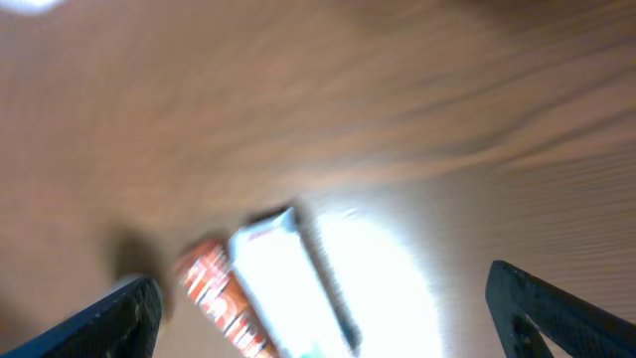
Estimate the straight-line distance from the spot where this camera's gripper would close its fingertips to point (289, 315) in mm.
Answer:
184

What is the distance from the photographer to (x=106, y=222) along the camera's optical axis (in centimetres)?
30.9

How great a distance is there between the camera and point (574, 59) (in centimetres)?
19.4

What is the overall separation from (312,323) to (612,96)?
10.03 inches

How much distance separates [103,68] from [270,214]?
187 millimetres

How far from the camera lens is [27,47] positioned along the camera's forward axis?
28.0 cm

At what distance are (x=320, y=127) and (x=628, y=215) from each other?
0.692 feet

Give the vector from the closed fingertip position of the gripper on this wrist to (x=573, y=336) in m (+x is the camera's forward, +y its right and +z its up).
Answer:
(-0.035, 0.049, 0.005)

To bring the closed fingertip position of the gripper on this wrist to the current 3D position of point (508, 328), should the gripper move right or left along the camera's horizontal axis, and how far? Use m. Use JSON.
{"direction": "right", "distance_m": 0.050}

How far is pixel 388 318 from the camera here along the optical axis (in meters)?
0.27

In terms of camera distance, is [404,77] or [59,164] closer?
[404,77]

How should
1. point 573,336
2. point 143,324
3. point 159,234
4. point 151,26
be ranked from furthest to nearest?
point 159,234, point 151,26, point 143,324, point 573,336

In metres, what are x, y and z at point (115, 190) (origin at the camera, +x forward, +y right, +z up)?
(0.297, -0.185, -0.012)

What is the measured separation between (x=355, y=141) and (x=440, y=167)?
6.3 cm

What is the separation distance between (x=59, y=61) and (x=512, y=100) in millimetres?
360

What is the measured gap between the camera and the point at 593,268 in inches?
8.67

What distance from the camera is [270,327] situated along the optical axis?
27.6 centimetres

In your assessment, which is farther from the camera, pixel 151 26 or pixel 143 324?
pixel 151 26

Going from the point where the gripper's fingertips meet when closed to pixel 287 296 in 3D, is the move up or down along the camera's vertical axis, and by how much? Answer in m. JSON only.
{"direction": "down", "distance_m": 0.060}

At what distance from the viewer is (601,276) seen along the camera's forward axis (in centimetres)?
22.0

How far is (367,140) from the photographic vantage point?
0.23m

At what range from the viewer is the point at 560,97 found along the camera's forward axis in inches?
7.89

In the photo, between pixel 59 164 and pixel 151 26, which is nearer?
pixel 151 26

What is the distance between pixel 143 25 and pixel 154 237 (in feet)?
0.60

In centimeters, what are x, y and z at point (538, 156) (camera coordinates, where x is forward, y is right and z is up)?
(21.1, 14.7, 1.4)

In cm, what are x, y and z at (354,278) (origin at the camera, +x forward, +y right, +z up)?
(26.4, 3.2, -8.3)

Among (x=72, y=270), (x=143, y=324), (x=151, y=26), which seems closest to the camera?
(x=143, y=324)
